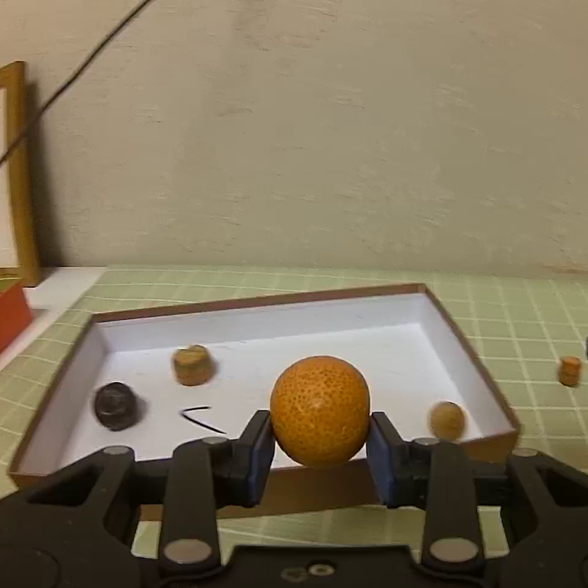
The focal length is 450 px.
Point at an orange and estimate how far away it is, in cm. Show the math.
Location: (320, 409)
Opposite edges: (317, 355), (323, 466)
Span in pixels = √((323 − 317)² + (466 − 355)²) = 111 px
Actual span ≈ 3.6 cm
Depth = focal length × actual span / span in pixels = 450 × 3.6 / 111 = 14.6 cm
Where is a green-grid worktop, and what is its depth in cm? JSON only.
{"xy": [545, 315], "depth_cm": 45.6}
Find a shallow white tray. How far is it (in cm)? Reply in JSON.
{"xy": [266, 321], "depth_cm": 42.7}
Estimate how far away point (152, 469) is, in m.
0.093
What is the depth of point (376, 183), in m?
0.537
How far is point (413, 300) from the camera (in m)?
0.433
